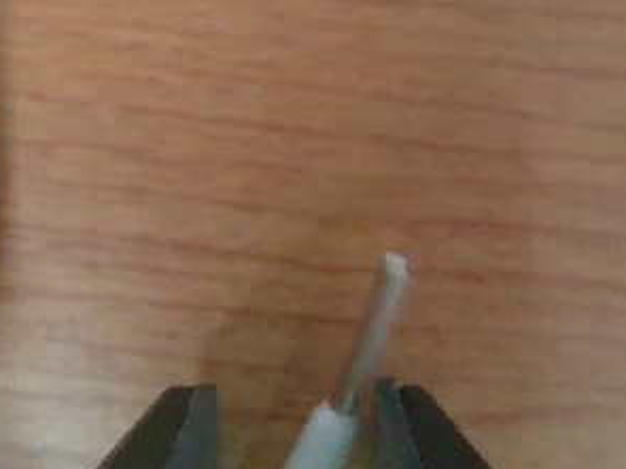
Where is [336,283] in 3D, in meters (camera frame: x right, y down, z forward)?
(0.003, 0.005, 0.099)

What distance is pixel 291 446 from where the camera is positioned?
103mm

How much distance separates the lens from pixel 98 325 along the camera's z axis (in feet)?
0.330

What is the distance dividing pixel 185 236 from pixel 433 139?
31 mm

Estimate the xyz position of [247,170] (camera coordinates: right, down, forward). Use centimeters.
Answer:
(-0.8, -0.8, 9.6)

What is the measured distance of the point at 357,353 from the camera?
0.100 m

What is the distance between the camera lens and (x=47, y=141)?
0.316 feet

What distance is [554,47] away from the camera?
9.3cm

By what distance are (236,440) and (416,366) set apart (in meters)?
0.028

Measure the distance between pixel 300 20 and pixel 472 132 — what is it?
23 mm

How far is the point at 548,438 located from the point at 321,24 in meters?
0.055

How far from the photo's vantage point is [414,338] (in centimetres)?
10.0

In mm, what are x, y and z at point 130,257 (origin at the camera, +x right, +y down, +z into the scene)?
(-22, 3, 99)

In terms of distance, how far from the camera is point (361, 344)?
0.329ft

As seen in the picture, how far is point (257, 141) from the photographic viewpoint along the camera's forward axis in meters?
0.096

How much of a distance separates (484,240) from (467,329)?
0.011 m

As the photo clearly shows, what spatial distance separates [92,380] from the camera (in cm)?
10.2
